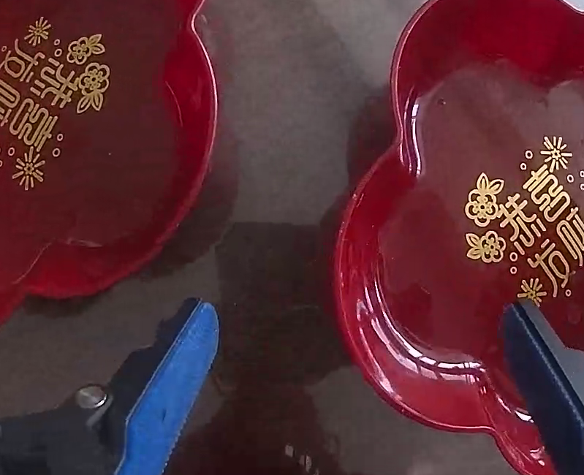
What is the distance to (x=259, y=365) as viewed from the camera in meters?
0.154

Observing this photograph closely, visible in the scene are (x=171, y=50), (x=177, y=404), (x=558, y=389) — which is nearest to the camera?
(x=558, y=389)

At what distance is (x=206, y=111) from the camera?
118 mm

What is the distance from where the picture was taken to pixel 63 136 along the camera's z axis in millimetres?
149

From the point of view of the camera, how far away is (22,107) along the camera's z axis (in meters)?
0.148

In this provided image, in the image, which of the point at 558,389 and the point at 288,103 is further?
the point at 288,103

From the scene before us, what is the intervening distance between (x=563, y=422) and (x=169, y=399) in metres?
0.080

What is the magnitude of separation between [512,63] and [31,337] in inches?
8.48

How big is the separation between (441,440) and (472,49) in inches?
5.86

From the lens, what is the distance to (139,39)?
149 millimetres

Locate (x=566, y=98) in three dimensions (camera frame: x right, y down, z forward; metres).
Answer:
(0.112, -0.056, 0.154)

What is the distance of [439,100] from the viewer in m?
0.152

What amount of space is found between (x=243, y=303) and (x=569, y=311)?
0.410 ft

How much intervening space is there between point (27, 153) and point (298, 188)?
0.345 feet

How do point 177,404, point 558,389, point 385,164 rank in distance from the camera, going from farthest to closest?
1. point 385,164
2. point 177,404
3. point 558,389

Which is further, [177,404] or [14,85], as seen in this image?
[14,85]

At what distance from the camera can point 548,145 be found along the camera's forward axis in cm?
15.4

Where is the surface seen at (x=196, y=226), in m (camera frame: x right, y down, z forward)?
(-0.034, -0.003, 0.156)

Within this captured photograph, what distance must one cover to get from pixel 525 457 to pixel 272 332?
9.4 centimetres

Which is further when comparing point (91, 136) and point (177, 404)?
point (91, 136)

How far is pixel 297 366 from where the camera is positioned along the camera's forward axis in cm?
15.5

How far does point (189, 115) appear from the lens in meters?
0.136

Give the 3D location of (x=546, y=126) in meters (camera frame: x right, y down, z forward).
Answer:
(0.100, -0.043, 0.154)
